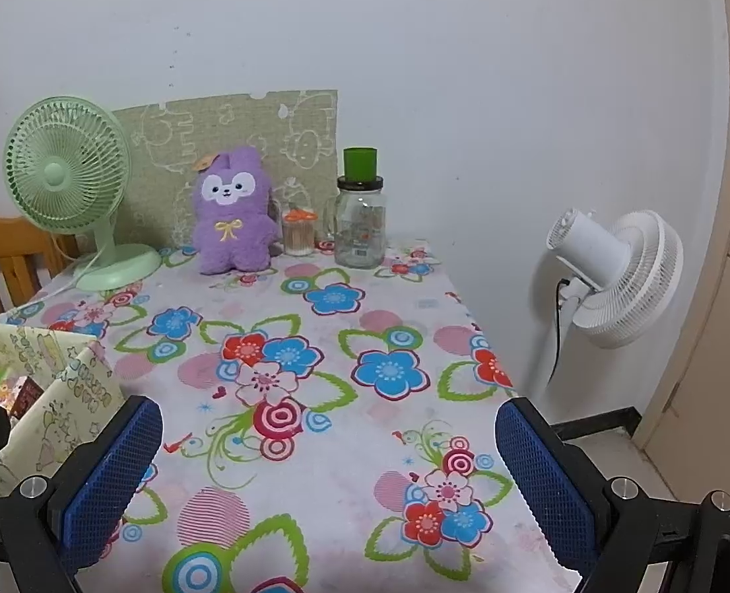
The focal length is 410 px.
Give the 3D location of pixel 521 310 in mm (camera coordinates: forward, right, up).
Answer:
(915, 370, -35)

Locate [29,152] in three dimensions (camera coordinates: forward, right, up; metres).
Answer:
(0.412, -0.482, 0.208)

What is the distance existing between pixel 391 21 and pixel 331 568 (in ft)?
2.53

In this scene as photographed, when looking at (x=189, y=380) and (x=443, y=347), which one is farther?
(x=443, y=347)

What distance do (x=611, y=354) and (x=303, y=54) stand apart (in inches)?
43.63

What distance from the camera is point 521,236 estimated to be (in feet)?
2.71

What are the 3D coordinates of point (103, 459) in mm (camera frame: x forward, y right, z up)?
(71, -57, -37)

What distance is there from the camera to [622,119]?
72.4cm

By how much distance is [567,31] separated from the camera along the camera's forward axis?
0.63m

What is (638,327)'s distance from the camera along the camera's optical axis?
603 millimetres

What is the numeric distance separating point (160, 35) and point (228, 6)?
0.441 ft

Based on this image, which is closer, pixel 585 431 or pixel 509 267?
pixel 509 267

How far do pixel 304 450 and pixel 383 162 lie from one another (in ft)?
1.83

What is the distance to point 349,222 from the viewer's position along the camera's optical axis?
0.63 meters

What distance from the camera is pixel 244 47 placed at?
1.951 feet

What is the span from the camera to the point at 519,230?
82.0 cm

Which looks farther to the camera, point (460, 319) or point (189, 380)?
point (460, 319)

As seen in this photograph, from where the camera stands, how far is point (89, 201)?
1.586 ft

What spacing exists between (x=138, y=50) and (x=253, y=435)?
0.69 meters

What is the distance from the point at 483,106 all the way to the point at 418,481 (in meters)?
0.67

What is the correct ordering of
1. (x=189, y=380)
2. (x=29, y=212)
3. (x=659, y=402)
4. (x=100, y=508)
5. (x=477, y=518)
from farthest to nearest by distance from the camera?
(x=659, y=402) > (x=29, y=212) > (x=189, y=380) > (x=477, y=518) > (x=100, y=508)

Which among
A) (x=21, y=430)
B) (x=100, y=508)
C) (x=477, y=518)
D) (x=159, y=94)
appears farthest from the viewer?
(x=159, y=94)

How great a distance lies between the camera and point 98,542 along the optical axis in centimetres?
6.1
